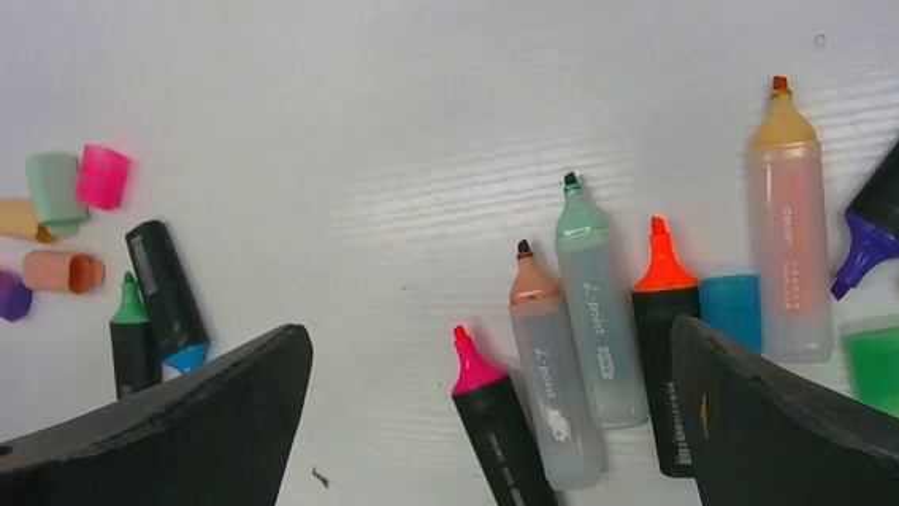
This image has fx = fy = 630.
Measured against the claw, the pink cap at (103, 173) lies left.
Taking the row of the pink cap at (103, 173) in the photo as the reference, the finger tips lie below it.
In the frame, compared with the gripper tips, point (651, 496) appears lower.
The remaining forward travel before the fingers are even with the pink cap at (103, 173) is 171 millimeters.
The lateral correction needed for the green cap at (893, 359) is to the right.
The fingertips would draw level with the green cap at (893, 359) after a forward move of 27 millimeters.
